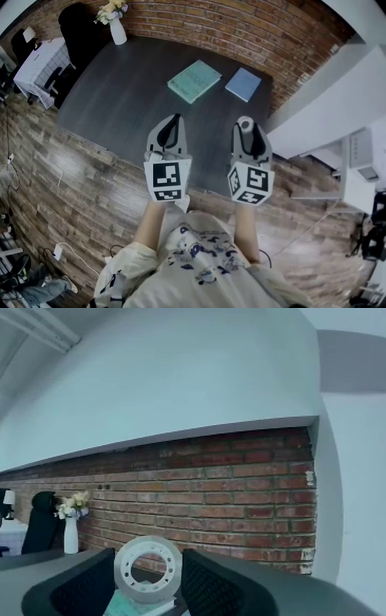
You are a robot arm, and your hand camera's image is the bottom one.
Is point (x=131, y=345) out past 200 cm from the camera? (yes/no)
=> No.
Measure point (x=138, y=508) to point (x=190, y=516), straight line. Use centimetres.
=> That's roughly 28.1 cm.
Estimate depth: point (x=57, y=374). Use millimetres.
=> Depth: 1188 mm.
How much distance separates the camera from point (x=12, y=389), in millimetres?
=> 1686 mm, roughly.
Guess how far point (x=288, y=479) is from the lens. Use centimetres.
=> About 65.0 cm.
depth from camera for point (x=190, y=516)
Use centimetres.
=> The depth is 71.3 cm.
